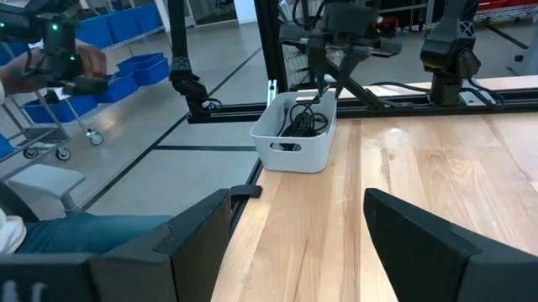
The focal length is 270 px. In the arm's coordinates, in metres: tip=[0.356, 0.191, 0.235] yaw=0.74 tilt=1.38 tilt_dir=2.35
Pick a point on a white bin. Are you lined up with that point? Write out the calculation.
White bin: pixel (305, 160)
Where the gripper would land, going straight down: below the image
Gap right in the image: about 0.008 m
Gap up in the image: about 0.316 m
Image right, in the arm's axes = (cos(yaw), sin(yaw)) = (cos(0.74), sin(0.74)) = (0.738, 0.674)
Image up, in the arm's axes = (-sin(yaw), cos(yaw)) = (-0.674, 0.738)
Move = gap right * image right + gap up * image up = 0.008 * (0.738, 0.674) + 0.316 * (-0.674, 0.738) = (-0.207, 0.239) m
Goal = tip + move = (0.356, 0.191) + (-0.207, 0.239) = (0.149, 0.430) m
Distance to move = sqrt((-0.207)^2 + 0.239^2) = 0.316 m
Lined up (within 0.02 m)? 0.316 >= 0.02, so no
